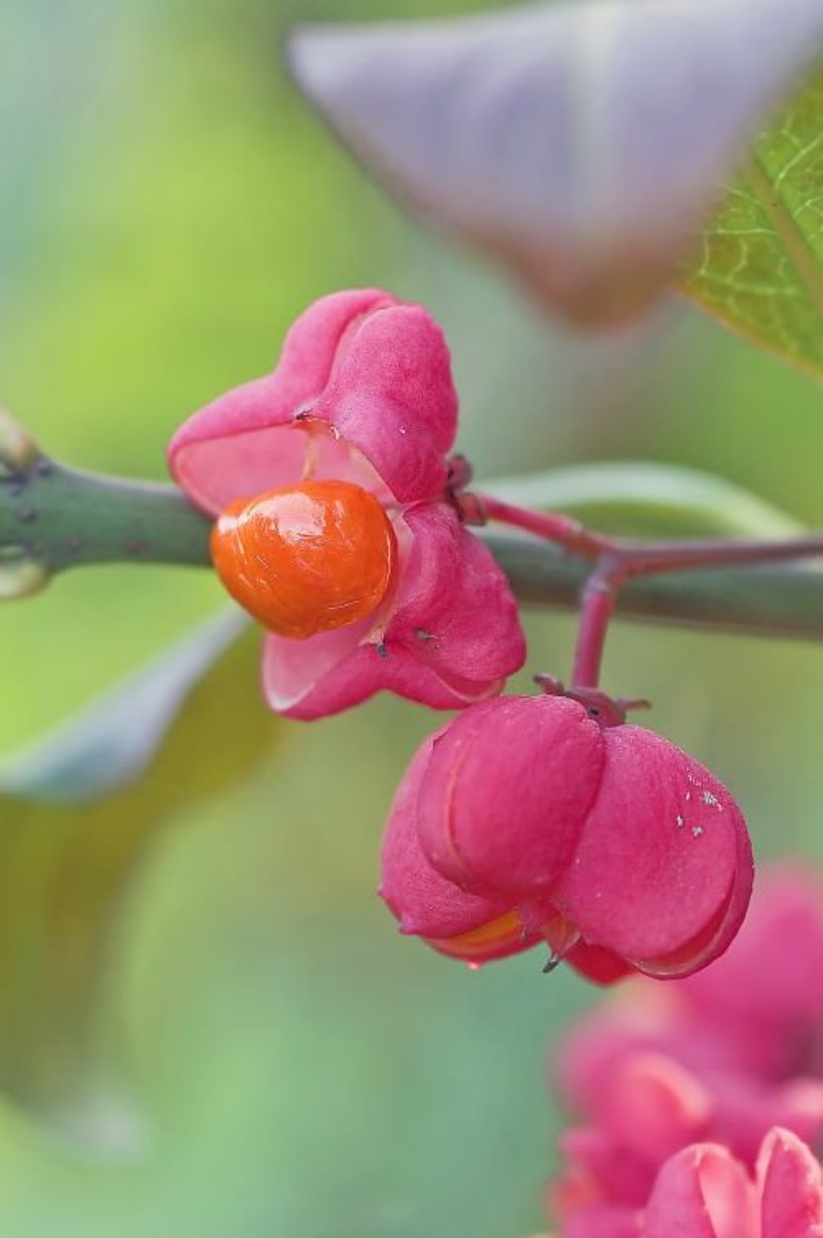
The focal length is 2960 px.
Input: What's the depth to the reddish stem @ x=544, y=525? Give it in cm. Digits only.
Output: 11
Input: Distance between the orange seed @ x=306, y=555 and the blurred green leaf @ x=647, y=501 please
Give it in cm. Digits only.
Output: 4
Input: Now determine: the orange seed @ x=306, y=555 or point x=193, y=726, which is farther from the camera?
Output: point x=193, y=726
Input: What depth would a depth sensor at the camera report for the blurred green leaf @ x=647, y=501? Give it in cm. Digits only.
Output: 13
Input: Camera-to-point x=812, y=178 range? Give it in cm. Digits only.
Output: 10
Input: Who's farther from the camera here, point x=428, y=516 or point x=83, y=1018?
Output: point x=83, y=1018
